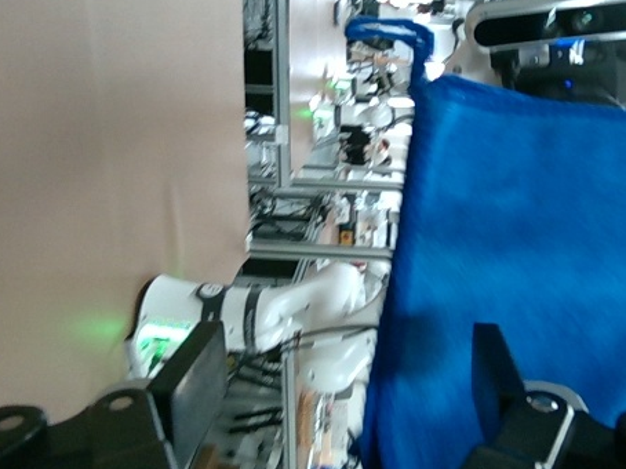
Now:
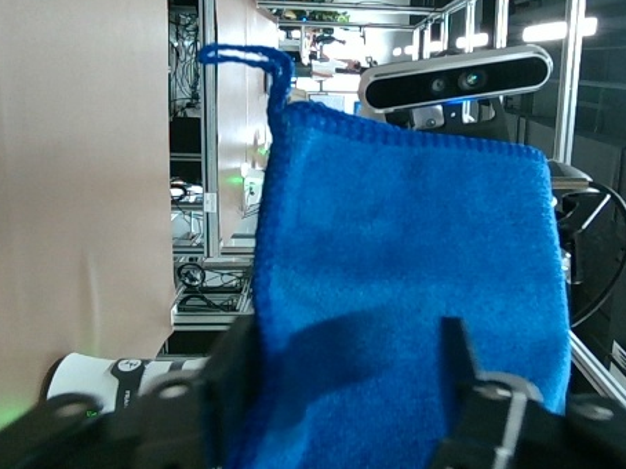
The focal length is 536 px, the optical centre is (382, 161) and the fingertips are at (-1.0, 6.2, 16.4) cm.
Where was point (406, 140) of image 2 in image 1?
[537, 110]
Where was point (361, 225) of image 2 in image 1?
[496, 196]
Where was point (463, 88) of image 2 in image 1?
[576, 29]
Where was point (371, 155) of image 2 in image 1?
[505, 126]
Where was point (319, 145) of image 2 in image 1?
[457, 118]
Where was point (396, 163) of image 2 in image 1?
[528, 134]
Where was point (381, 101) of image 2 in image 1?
[488, 40]
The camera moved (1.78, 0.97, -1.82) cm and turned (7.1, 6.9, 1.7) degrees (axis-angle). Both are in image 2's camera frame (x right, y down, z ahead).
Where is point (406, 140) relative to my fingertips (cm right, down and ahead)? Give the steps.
Same point in image 1: (537, 110)
Lens distortion: small
Corrected for the turn = (537, 110) rotated by (-7.1, -6.9, -1.7) degrees = (468, 174)
Disparity in x = 468 − 406 = 62 px
Pixels from centre = 468 − 382 = 86 px
Depth = (focal length × move right − pixels from centre × move ahead) / disparity = (536 × 1.78 − 86 × (-1.82)) / 62 = (954.08 − (-156.52)) / 62 = 1110.6 / 62 = 17.9 cm
Right of the camera = (x − centre x) × depth / focal length = (406 − 382) × 17.9 / 536 = 0.8 cm
Down from the camera = (y − centre y) × depth / focal length = (140 − 161) × 17.9 / 536 = -0.7 cm
Offset = (right, down, depth) − fingertips = (0.8, -0.7, 17.9) − (-1.0, 6.2, 16.4) = (1.8, -6.9, 1.5) cm
Between the fingers? no
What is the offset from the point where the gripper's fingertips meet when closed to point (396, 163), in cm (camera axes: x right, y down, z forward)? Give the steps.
Same point in image 1: (528, 134)
Lens distortion: small
Corrected for the turn = (528, 134) rotated by (-7.1, -6.9, -1.7) degrees = (461, 197)
Disparity in x = 461 − 396 = 65 px
Pixels from centre = 461 − 382 = 79 px
Depth = (focal length × move right − pixels from centre × move ahead) / disparity = (536 × 1.78 − 79 × (-1.82)) / 65 = (954.08 − (-143.78)) / 65 = 1097.86 / 65 = 16.9 cm
Right of the camera = (x − centre x) × depth / focal length = (396 − 382) × 16.9 / 536 = 0.4 cm
Down from the camera = (y − centre y) × depth / focal length = (163 − 161) × 16.9 / 536 = 0.1 cm
Offset = (right, down, depth) − fingertips = (0.4, 0.1, 16.9) − (-1.0, 6.2, 16.4) = (1.4, -6.1, 0.5) cm
Between the fingers? no
